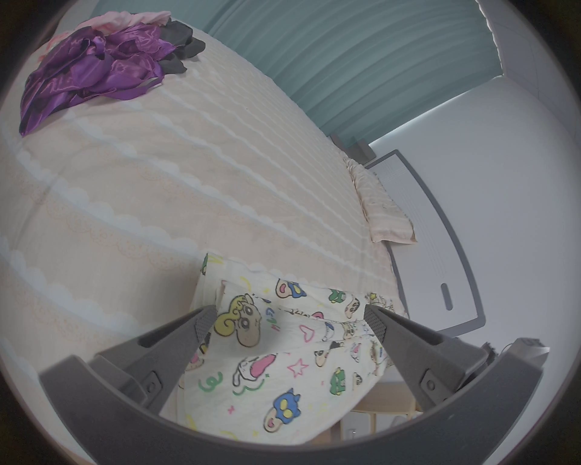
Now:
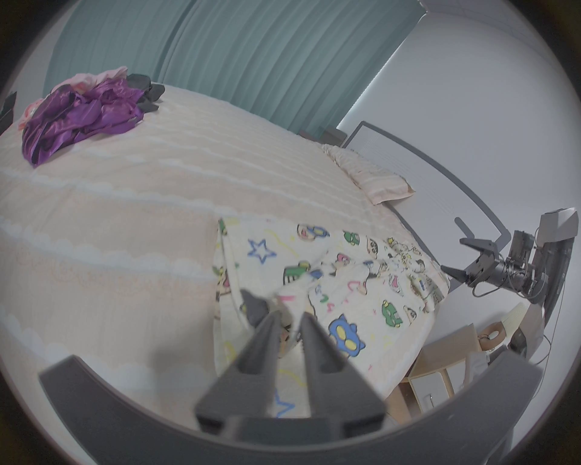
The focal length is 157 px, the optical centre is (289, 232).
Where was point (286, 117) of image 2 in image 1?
[324, 114]
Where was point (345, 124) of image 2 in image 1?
[378, 145]
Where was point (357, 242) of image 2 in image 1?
[339, 301]
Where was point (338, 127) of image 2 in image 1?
[370, 145]
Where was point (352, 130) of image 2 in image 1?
[382, 154]
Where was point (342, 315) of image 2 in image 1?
[291, 389]
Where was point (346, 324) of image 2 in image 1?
[291, 397]
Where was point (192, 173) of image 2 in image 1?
[186, 189]
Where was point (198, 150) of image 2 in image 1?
[206, 148]
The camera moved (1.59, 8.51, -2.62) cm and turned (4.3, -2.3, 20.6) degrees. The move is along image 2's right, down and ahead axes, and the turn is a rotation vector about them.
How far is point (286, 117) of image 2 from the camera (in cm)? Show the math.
In image 1: (324, 114)
Lens distortion: too large to triangulate
Depth by eye ≈ 131.7 cm
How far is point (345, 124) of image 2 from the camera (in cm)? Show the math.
In image 1: (378, 145)
Lens distortion: too large to triangulate
Depth by eye ≈ 143.2 cm
